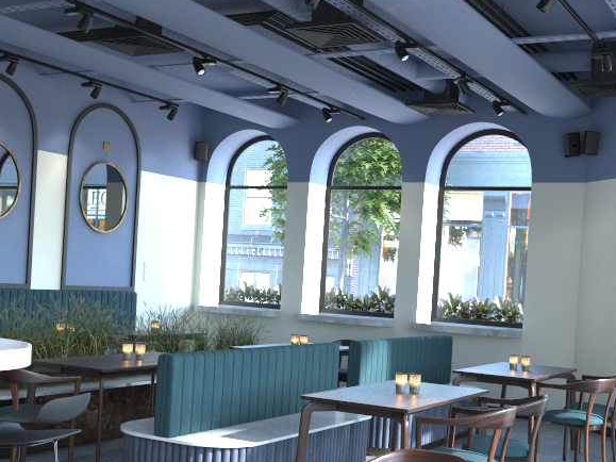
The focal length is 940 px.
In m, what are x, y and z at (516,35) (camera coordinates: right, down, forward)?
(1.94, -1.81, 8.95)

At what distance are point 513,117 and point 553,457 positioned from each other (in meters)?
4.27

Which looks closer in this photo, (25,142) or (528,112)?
(25,142)

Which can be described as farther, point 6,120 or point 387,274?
point 387,274

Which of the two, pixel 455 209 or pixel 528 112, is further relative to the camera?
pixel 455 209

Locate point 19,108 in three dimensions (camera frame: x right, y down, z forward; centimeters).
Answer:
(-308, -131, 1013)

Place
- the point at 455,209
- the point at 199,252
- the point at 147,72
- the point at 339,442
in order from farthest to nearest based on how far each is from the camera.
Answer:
1. the point at 199,252
2. the point at 455,209
3. the point at 147,72
4. the point at 339,442

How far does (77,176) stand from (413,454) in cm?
794

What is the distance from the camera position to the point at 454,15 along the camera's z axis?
6962 mm

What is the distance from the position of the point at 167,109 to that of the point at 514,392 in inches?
208

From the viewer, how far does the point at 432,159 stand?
454 inches

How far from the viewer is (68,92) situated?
35.4 ft

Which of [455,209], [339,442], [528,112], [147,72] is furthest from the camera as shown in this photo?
[455,209]

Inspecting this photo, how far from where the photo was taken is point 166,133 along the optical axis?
12.4 meters

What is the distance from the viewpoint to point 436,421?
524 centimetres

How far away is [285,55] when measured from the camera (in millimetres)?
8552

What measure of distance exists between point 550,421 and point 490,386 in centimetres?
312

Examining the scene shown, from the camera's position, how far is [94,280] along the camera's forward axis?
441 inches

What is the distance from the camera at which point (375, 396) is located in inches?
226

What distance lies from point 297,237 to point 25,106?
3.83 m

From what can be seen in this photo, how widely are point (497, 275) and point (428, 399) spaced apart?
593 centimetres

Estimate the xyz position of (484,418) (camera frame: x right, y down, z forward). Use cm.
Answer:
(98, 104, 519)

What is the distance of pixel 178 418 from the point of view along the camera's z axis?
562 centimetres
